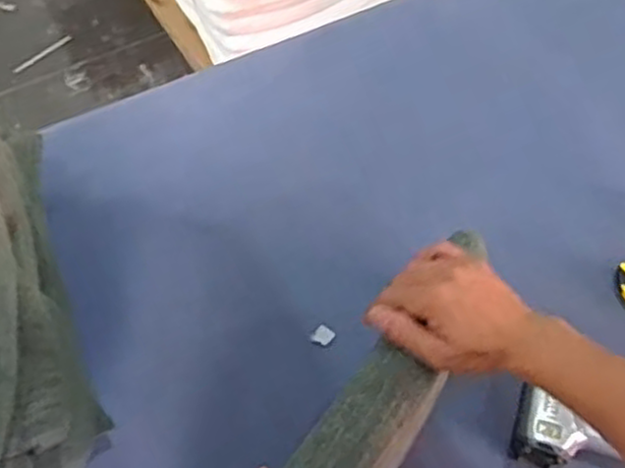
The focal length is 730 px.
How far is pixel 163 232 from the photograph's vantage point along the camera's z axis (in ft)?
2.889

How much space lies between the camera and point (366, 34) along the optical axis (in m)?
1.034

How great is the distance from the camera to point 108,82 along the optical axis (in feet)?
6.691

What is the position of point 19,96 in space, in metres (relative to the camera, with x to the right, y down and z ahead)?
(-0.798, -0.375, 1.994)

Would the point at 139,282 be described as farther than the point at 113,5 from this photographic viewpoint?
No

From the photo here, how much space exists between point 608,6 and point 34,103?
154.8 centimetres

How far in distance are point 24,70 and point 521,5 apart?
56.93 inches

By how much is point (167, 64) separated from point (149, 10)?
0.161 m

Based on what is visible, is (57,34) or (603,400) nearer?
(603,400)

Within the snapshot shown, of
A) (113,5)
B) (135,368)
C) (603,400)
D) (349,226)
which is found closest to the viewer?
(603,400)

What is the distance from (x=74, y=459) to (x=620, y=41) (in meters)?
0.843

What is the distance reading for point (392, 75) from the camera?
98.4 cm

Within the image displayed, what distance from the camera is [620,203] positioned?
878 mm

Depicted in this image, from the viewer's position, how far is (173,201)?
905mm

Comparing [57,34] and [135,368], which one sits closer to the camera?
[135,368]

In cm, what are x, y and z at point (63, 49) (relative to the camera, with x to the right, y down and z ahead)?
(-69.3, -51.4, 202.7)

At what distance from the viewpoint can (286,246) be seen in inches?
34.31

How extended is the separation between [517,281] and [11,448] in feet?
1.793

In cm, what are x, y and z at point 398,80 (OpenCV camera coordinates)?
(11.6, -20.8, 97.6)

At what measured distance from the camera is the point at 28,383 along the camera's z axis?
0.537 m

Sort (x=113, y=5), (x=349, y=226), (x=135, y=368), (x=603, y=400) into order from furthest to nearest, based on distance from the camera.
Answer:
1. (x=113, y=5)
2. (x=349, y=226)
3. (x=135, y=368)
4. (x=603, y=400)

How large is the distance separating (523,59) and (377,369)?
23.30 inches

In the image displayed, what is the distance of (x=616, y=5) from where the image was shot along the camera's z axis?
39.79 inches
